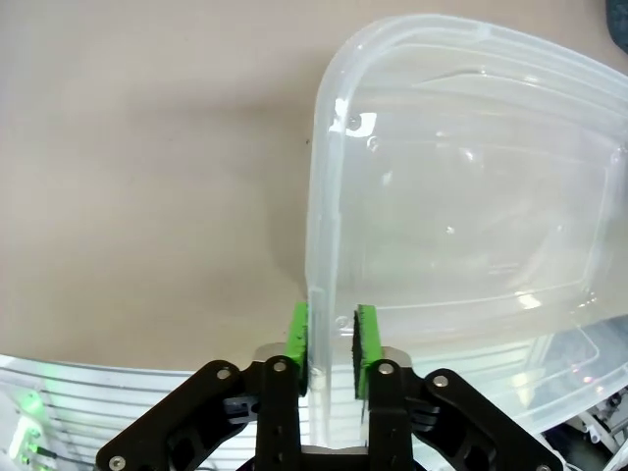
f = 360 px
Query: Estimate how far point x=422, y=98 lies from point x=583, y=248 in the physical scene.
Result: It's about 8 in.
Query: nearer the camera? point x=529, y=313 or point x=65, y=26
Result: Point x=65, y=26, I think.
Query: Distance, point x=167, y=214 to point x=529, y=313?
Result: It comes to 11 in.
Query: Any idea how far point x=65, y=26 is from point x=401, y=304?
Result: About 11 in apart.
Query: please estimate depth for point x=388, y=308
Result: Roughly 9 in.
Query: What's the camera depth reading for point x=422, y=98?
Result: 7 in or so.
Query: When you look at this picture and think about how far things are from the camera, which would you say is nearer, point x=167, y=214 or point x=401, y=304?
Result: Point x=167, y=214.
